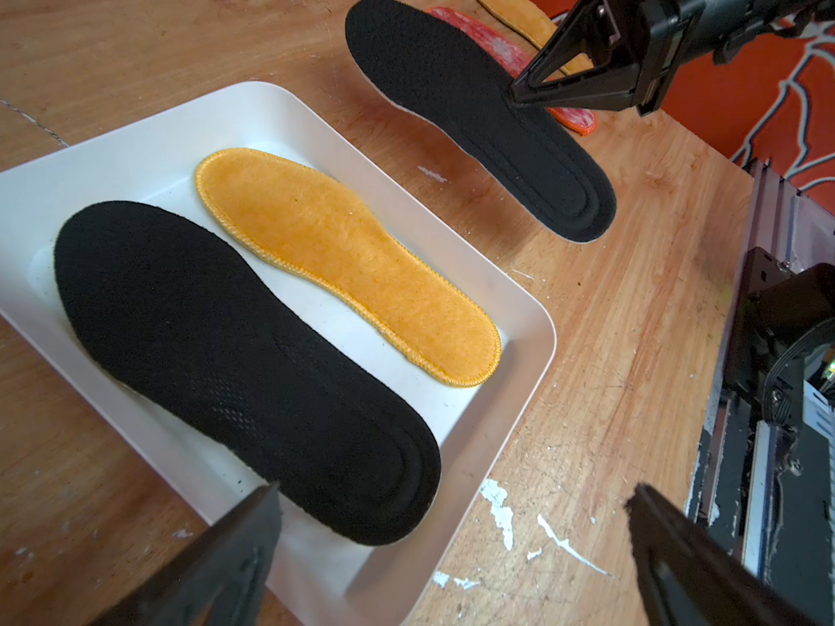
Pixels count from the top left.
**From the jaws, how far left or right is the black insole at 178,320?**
For the black insole at 178,320: 13.9 cm left.

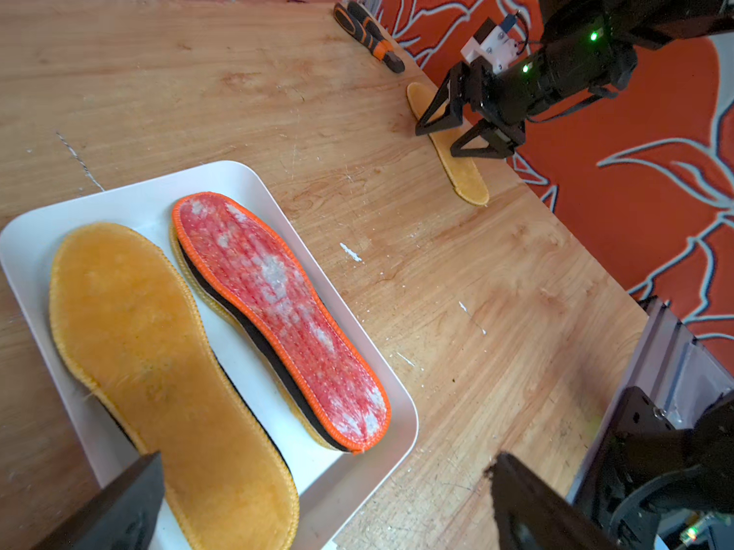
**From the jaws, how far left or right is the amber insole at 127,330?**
For the amber insole at 127,330: 12.3 cm left.

